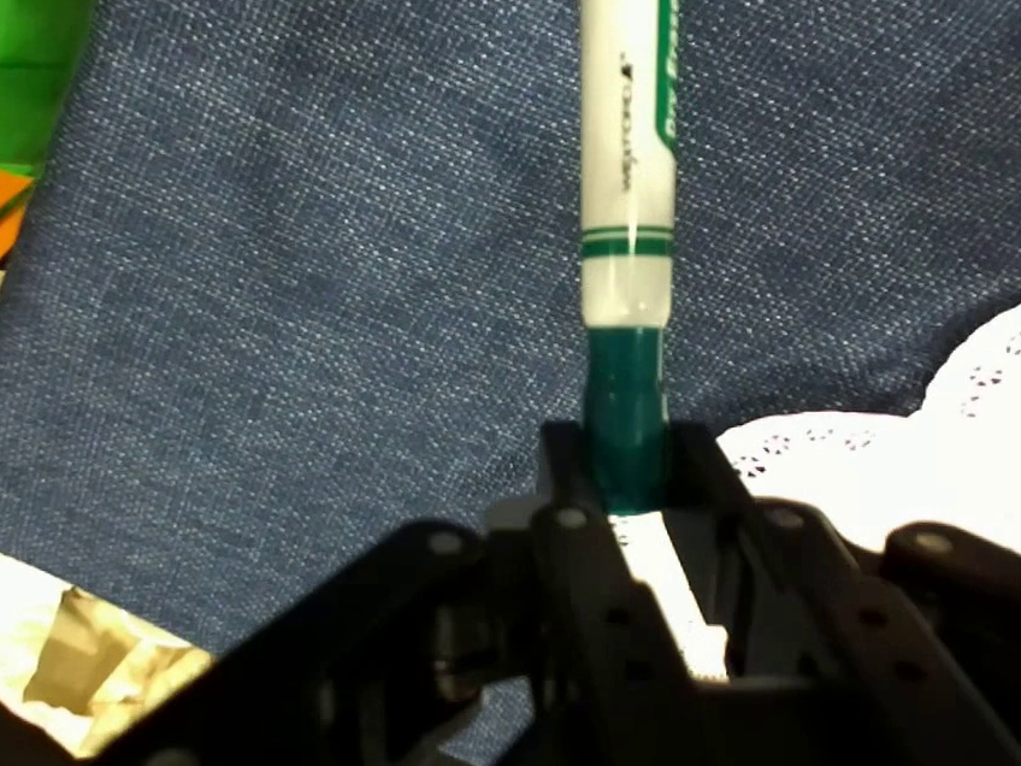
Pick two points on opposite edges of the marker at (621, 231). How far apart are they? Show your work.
Physical span ~ 1.6 cm
Edges: (582, 231), (673, 231)
Apparent span = 673 - 582 = 91 px
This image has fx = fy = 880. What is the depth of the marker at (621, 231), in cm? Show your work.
Distance = focal length * physical span / apparent span = 880 * 1.6 / 91 = 15.5 cm
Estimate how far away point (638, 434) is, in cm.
16.1
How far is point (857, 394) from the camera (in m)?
0.37
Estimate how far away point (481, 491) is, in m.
0.41
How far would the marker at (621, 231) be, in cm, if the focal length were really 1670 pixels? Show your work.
Distance = focal length * physical span / apparent span = 1670 * 1.6 / 91 = 29.4 cm
